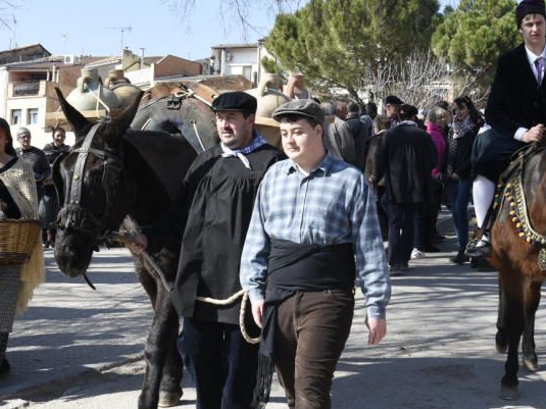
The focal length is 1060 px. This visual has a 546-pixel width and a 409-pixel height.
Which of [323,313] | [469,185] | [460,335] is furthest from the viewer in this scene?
[469,185]

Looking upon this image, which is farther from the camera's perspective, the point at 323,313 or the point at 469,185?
the point at 469,185

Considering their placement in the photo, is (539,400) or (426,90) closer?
(539,400)

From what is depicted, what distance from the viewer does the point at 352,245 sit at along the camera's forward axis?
5.27 m

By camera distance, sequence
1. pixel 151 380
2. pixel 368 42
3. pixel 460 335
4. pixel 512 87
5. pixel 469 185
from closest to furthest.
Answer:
1. pixel 151 380
2. pixel 512 87
3. pixel 460 335
4. pixel 469 185
5. pixel 368 42

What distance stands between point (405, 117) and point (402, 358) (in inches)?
295

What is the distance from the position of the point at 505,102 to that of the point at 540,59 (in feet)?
1.39

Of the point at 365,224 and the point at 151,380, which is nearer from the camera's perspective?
the point at 365,224

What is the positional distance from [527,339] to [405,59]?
4823cm

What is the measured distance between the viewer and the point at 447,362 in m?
8.59

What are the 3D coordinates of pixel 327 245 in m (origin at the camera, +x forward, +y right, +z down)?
(5.17, 0.26, 0.20)

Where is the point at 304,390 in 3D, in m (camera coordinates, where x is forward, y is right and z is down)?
(5.07, 0.15, 0.89)

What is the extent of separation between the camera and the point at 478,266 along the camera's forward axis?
1467 centimetres

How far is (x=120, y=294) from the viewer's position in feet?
40.7

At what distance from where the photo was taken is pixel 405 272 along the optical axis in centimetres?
1429

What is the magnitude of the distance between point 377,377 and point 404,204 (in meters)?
6.58

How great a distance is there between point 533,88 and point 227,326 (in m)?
3.53

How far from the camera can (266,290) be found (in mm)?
5311

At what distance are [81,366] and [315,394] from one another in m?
3.83

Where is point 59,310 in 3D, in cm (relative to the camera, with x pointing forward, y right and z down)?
(1130, -229, 114)

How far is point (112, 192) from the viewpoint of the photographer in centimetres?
626

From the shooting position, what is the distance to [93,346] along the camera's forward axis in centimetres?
931

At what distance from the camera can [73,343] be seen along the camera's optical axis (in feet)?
31.1
